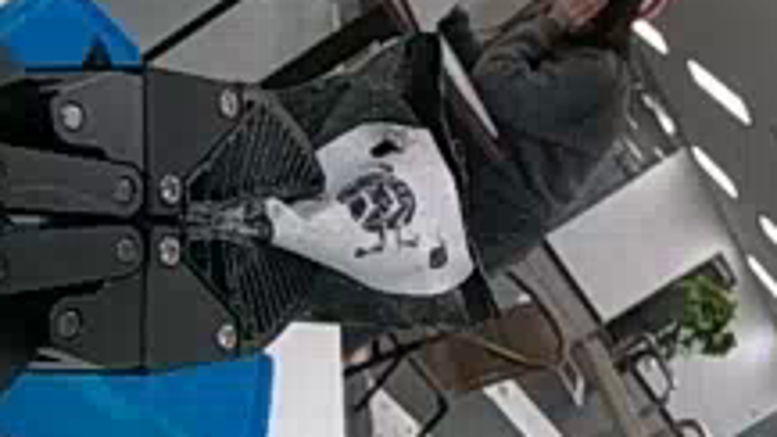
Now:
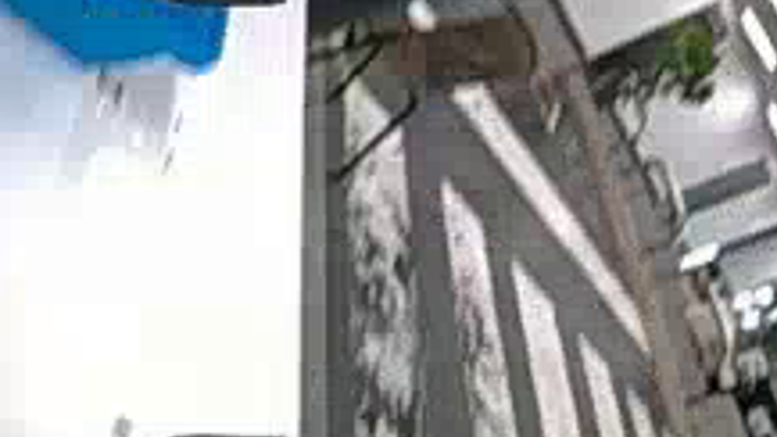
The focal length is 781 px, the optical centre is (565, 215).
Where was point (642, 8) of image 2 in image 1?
[650, 270]
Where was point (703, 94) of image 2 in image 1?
[725, 344]
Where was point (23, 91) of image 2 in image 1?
out of view
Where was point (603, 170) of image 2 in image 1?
[636, 436]
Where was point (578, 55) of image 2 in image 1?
[595, 323]
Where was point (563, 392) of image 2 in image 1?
out of view
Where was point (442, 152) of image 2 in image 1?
out of view
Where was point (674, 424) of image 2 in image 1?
out of view
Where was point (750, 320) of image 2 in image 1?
out of view
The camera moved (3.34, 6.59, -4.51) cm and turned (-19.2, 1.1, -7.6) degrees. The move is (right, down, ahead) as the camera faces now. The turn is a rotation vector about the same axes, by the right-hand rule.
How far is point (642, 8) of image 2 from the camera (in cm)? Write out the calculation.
In image 1: (650, 270)
Lens distortion: small
Corrected for the turn = (650, 270) rotated by (19.2, -1.1, 7.6) degrees = (647, 15)
Parallax in y = 15 - 8 = 7 px, too small to triangulate
Estimated depth: about 782.7 cm
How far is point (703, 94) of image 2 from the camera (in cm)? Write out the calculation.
In image 1: (725, 344)
Lens distortion: small
Corrected for the turn = (725, 344) rotated by (19.2, -1.1, 7.6) degrees = (708, 100)
Parallax in y = 100 - 94 = 6 px, too small to triangulate
Estimated depth: about 787.3 cm
